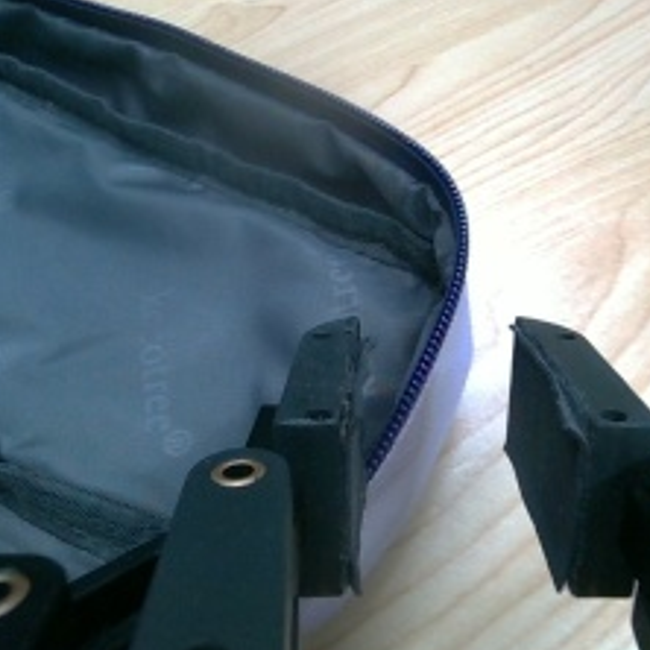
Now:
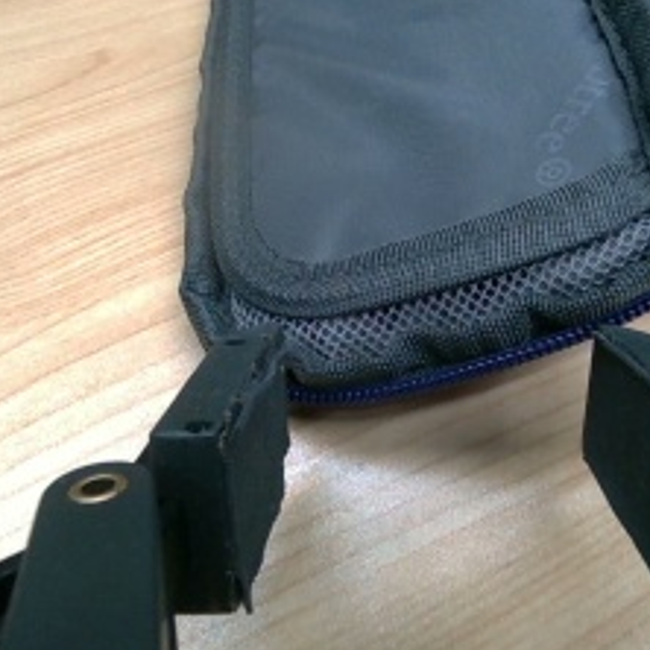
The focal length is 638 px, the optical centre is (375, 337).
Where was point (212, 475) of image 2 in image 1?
on the gripper
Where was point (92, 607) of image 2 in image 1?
on the gripper
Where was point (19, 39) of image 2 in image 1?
out of view
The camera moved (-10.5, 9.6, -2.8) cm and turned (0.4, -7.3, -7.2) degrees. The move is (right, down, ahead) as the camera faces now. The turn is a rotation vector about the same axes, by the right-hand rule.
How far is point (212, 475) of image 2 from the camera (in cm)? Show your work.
Same point in image 1: it moves with the camera, so can't triangulate
Estimated depth ~ 7.0 cm
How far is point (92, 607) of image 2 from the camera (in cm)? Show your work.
Same point in image 1: it moves with the camera, so can't triangulate
Estimated depth ~ 5.2 cm
